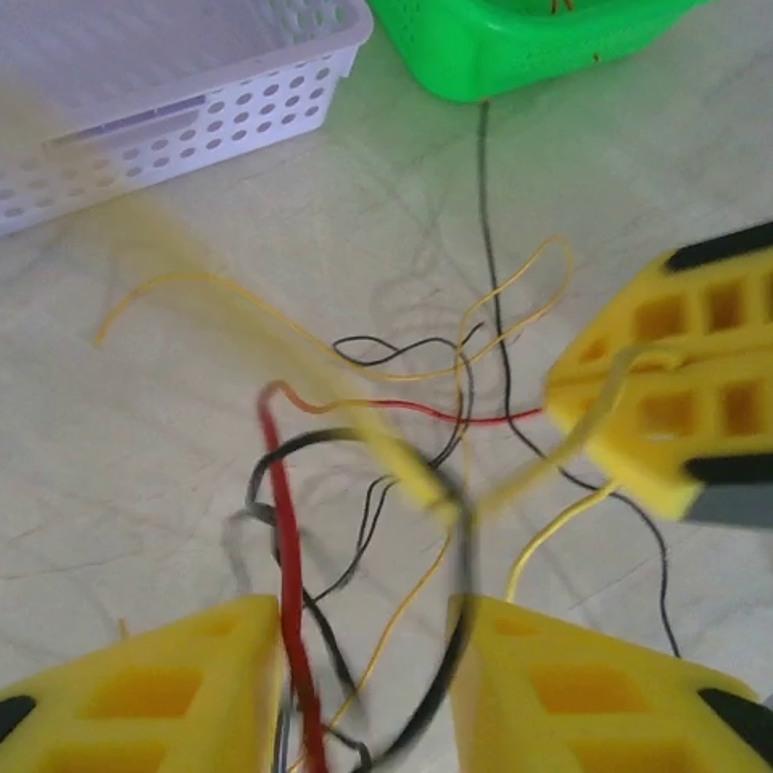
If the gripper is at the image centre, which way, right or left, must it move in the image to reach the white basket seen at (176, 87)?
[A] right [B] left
B

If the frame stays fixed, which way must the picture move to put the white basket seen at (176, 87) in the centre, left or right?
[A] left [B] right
B

